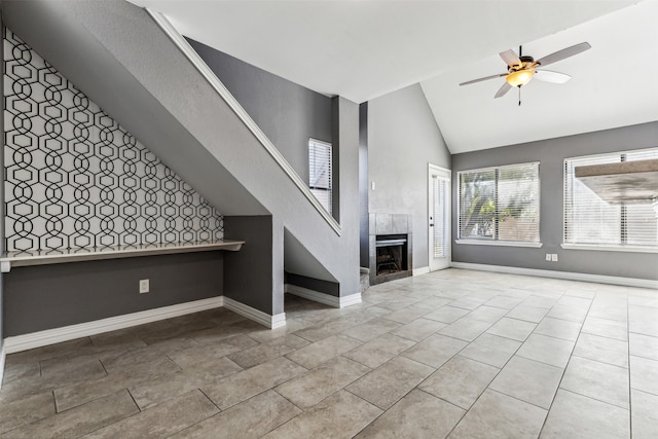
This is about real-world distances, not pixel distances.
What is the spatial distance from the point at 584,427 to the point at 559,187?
4.87 m

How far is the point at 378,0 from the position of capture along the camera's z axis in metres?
2.04

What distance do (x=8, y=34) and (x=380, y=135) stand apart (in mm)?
4156

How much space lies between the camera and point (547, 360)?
7.39 ft

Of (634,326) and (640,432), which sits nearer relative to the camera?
(640,432)

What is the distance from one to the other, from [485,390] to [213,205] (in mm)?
2885

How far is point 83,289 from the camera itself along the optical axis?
2596 millimetres

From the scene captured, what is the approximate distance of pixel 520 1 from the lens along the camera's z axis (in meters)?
2.05

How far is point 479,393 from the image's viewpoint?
1.81 metres

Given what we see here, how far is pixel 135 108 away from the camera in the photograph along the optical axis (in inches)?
92.2

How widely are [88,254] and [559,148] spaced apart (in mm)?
6608

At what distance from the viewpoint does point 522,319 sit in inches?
124

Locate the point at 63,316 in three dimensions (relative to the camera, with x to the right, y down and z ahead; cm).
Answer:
(-213, 78, 251)

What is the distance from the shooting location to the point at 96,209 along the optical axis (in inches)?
103

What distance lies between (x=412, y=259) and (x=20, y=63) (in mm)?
5268

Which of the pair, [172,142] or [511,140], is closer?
[172,142]

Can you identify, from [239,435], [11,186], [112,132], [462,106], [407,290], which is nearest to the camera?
[239,435]

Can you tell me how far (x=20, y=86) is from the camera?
2277mm

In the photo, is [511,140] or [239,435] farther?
[511,140]

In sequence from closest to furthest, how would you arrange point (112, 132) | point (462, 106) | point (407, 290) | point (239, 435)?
point (239, 435), point (112, 132), point (407, 290), point (462, 106)

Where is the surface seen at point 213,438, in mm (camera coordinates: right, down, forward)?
(-526, 996, 1424)

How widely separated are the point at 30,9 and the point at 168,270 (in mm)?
2150

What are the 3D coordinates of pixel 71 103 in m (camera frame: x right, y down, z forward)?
(-2.05, -0.93, 2.50)
